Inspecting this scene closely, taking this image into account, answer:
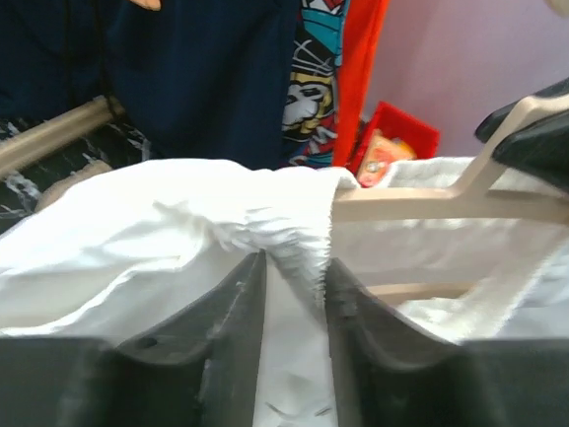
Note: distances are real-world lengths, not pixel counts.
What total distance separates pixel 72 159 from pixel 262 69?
33.2cm

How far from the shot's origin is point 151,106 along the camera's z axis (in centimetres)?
52.9

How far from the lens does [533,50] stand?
1.915 ft

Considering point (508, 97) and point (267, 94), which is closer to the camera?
point (267, 94)

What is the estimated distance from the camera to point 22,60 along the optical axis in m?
0.572

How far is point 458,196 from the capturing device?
0.184 m

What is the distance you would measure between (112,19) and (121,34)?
0.017 meters

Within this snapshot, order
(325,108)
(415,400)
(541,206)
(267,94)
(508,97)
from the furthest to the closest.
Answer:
(508,97) > (325,108) > (267,94) > (541,206) > (415,400)

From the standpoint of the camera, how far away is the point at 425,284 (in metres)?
0.227

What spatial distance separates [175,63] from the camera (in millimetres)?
458

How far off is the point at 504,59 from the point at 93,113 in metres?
0.604

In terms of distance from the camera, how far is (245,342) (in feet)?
0.305

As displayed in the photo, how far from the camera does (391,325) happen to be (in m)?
0.082

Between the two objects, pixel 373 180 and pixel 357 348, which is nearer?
pixel 357 348

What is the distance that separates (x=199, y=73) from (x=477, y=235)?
34.1 cm

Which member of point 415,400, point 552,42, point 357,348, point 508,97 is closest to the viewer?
point 415,400

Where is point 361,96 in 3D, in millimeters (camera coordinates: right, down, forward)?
(107, -162, 584)

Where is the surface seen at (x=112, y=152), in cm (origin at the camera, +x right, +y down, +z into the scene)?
(-24.7, -8.8, 62.1)

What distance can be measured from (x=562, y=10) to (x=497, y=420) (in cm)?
13.4

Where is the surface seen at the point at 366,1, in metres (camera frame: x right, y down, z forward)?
(0.093, -0.239, 0.472)

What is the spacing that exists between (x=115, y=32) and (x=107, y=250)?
39.1 cm

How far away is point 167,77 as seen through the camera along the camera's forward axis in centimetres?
48.0

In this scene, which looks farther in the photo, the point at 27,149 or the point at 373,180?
the point at 373,180
